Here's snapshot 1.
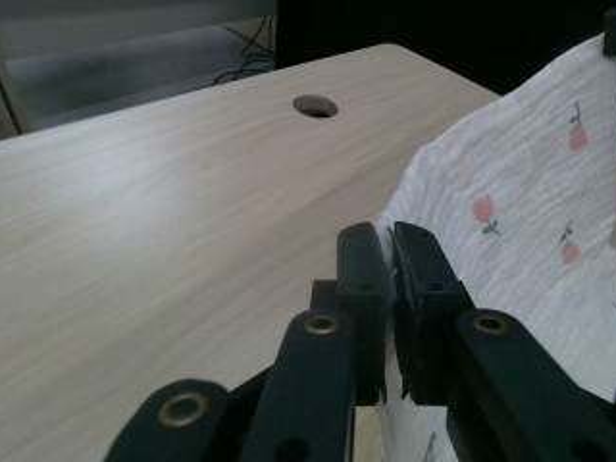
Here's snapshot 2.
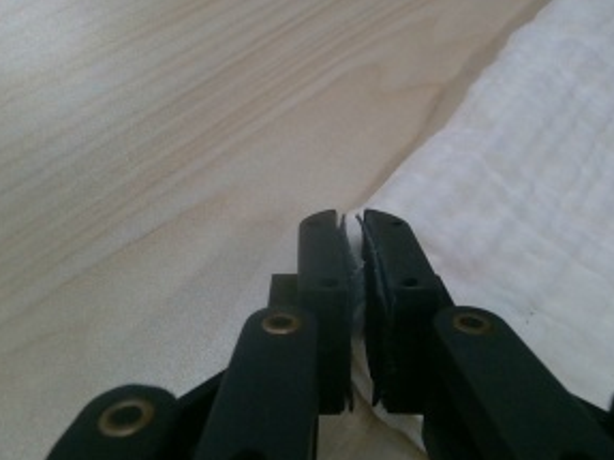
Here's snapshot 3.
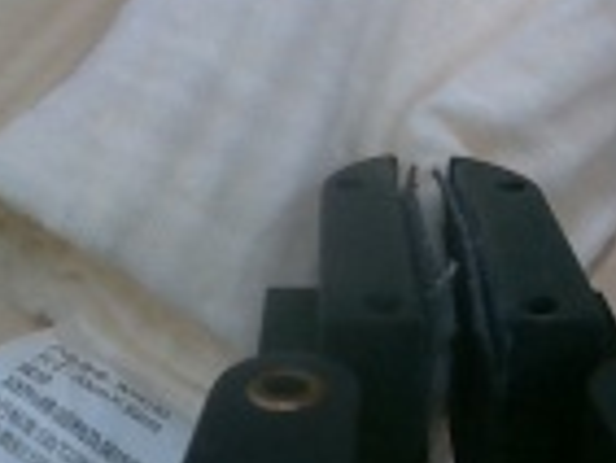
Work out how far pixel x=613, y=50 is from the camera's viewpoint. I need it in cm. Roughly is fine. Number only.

12

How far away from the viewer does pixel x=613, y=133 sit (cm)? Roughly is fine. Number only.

12

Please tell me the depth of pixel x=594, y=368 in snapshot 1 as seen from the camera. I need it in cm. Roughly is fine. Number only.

25

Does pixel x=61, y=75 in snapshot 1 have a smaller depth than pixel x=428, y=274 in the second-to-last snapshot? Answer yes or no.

No

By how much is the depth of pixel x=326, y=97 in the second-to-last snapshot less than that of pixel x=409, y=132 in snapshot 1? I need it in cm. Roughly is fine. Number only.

29

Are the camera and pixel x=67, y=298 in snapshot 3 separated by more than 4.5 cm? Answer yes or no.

Yes

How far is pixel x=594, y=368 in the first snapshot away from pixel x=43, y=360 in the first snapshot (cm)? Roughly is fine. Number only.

32

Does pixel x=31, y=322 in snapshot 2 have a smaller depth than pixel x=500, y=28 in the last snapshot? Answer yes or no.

Yes

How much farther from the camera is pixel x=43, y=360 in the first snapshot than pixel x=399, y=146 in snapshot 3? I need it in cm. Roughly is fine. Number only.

11

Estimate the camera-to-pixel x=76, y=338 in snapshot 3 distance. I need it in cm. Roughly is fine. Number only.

10

